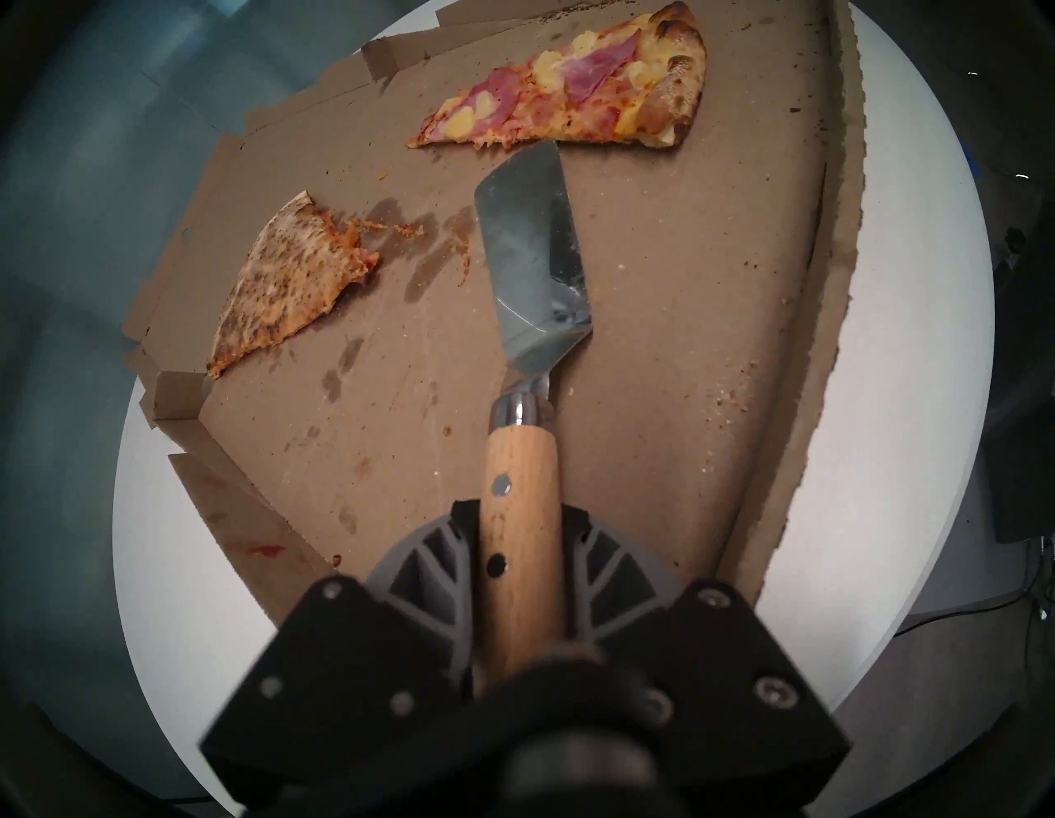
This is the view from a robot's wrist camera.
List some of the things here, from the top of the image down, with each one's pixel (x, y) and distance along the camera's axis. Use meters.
- pizza slice: [641, 79]; 0.169 m
- brown cardboard pizza box: [719, 265]; 0.140 m
- pizza slice: [295, 271]; 0.280 m

